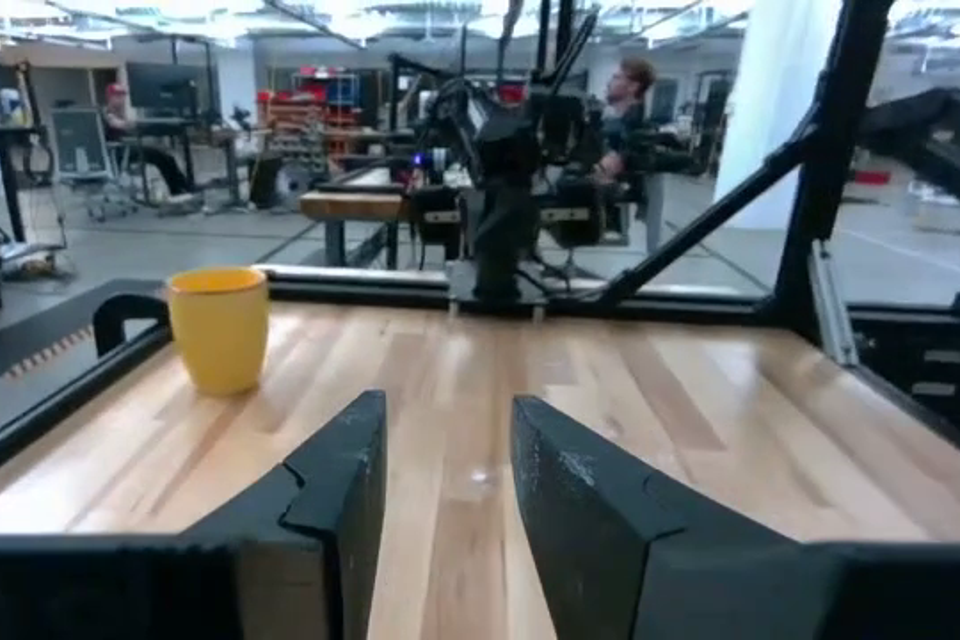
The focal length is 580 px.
Prompt: In 3D, how far are the fingertips from the orange mug at (219, 329)?
(A) 42.0 cm
(B) 86.9 cm
(C) 179.8 cm
Response: (A)

